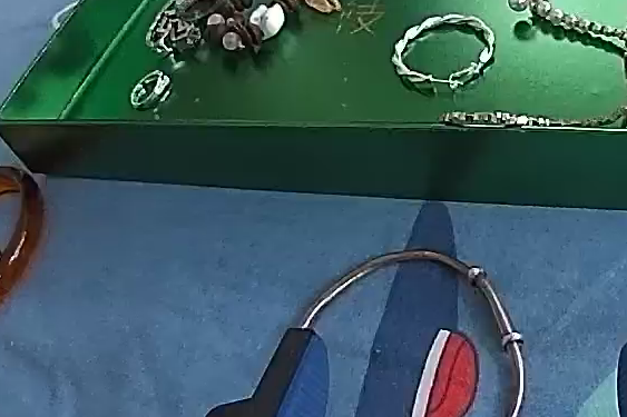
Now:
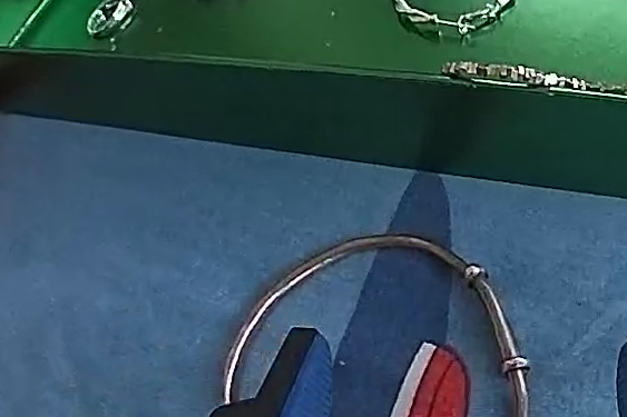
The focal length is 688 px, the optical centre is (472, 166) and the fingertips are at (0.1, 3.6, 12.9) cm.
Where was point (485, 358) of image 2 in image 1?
[488, 337]
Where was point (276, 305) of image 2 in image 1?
[321, 313]
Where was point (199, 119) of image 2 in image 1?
[237, 172]
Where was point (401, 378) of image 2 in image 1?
[424, 359]
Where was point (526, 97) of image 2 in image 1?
[505, 136]
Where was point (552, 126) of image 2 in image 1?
[529, 157]
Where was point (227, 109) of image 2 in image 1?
[266, 162]
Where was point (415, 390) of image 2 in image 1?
[436, 367]
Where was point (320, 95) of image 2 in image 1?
[339, 146]
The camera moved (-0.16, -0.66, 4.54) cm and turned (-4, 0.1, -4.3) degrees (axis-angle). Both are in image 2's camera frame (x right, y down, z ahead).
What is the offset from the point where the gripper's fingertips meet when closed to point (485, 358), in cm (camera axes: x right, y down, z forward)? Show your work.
Same point in image 1: (488, 337)
Lens distortion: small
Without the rotation = (488, 337) rotated by (4, -0.1, 4.3) degrees = (476, 287)
Disparity in y = 287 − 358 = -71 px
Pixels from centre = 287 − 166 = 121 px
Depth = (focal length × move down − pixels from centre × move ahead) ÷ disparity = (688 × (-0.66) − 121 × 4.54) ÷ (-71) = (-454.08 − 549.34) ÷ (-71) = -1003.42 ÷ (-71) = 14.1 cm
Right of the camera ≈ 0.3 cm
Down from the camera ≈ 4.1 cm
From the fingertips = (right, down, depth) − fingertips = (0.3, 4.1, 14.1) − (0.1, 3.6, 12.9) = (0.2, 0.5, 1.2) cm
Would the fingertips close on that exact spot? maybe
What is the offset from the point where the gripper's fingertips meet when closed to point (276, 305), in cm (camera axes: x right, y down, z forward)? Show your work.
Same point in image 1: (321, 313)
Lens distortion: small
Without the rotation = (321, 313) rotated by (4, -0.1, 4.3) degrees = (313, 252)
Disparity in y = 252 − 305 = -53 px
Pixels from centre = 252 − 166 = 86 px
Depth = (focal length × move down − pixels from centre × move ahead) ÷ disparity = (688 × (-0.66) − 86 × 4.54) ÷ (-53) = (-454.08 − 390.44) ÷ (-53) = -844.52 ÷ (-53) = 15.9 cm
Right of the camera ≈ -4.7 cm
Down from the camera ≈ 3.4 cm
From the fingertips = (right, down, depth) − fingertips = (-4.7, 3.4, 15.9) − (0.1, 3.6, 12.9) = (-4.8, -0.2, 3.0) cm
Would the fingertips close on that exact spot? no
